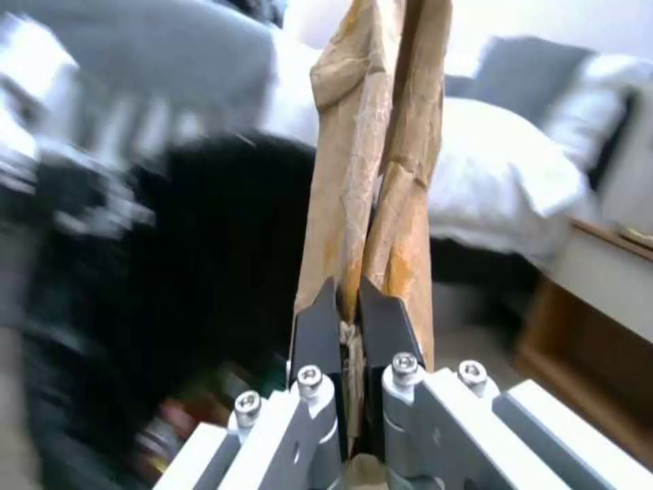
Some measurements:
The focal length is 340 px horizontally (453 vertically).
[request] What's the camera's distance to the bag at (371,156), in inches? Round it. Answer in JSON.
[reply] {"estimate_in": 5}
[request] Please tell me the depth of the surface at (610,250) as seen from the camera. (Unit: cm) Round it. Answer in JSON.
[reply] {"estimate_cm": 94}
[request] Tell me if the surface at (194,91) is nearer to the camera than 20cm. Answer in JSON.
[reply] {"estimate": false}
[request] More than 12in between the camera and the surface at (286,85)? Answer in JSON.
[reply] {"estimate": true}
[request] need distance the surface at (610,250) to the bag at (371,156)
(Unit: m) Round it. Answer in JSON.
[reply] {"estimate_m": 1.13}
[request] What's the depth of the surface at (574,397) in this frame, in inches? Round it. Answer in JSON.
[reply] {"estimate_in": 39}
